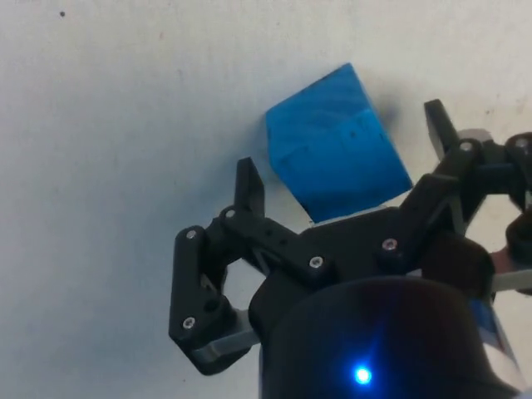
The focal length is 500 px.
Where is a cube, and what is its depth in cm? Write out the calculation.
Position in the image: (337, 145)
Edge pixels: (279, 178), (381, 124)
Size in the image = sqrt((381 - 279)^2 + (178 - 124)^2) = 115 px
Actual size ≈ 5.0 cm
Depth = focal length * actual size / size in the image = 500 * 5.0 / 115 = 21.7 cm
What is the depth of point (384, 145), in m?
0.22
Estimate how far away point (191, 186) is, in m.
0.29
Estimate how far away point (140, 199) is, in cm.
29.0
